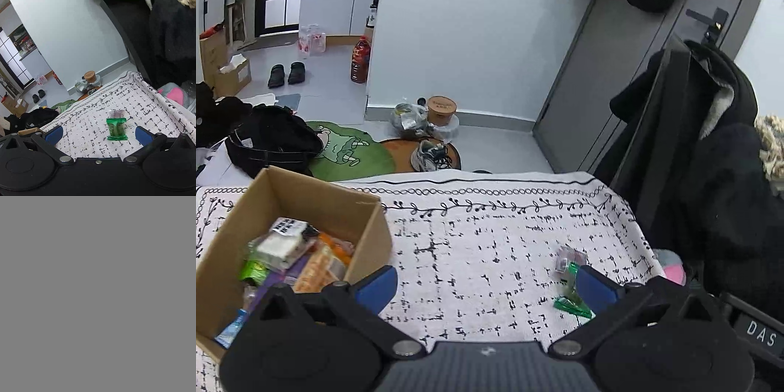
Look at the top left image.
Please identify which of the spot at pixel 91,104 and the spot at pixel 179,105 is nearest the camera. the spot at pixel 179,105
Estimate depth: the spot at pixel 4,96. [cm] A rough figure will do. 151cm
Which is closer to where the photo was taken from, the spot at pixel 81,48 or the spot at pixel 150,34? the spot at pixel 150,34
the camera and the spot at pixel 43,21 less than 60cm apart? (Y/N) N
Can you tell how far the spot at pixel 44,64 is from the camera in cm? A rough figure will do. 222cm
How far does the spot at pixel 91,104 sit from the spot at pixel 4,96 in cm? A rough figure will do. 198cm
